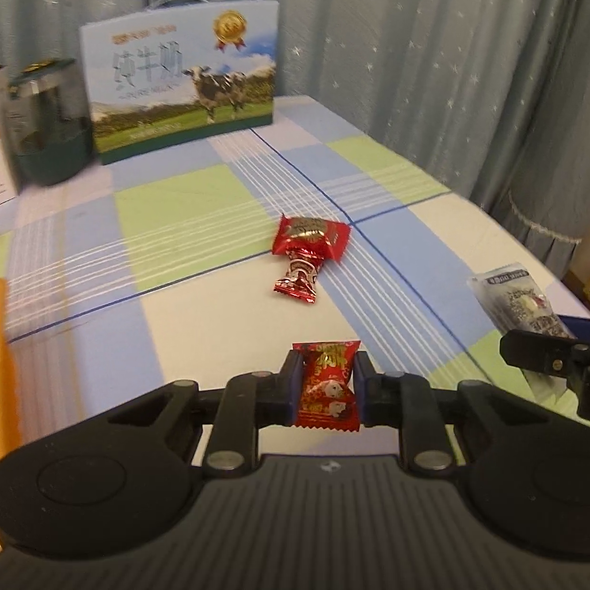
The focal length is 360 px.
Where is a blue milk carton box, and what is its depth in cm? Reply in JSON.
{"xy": [171, 75], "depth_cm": 38.5}
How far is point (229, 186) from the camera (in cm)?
39.1
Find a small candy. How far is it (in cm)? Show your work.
Location: (324, 238)
Edge pixels: (276, 234), (347, 242)
Size in pixels = √((347 - 276)² + (242 - 234)²) = 71 px
True size ≈ 6.5 cm
Depth = focal length × true size / size in pixels = 360 × 6.5 / 71 = 33.0 cm
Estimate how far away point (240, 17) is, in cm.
37.9
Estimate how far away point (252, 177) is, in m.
0.409
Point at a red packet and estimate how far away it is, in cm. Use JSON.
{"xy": [327, 399], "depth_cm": 13.4}
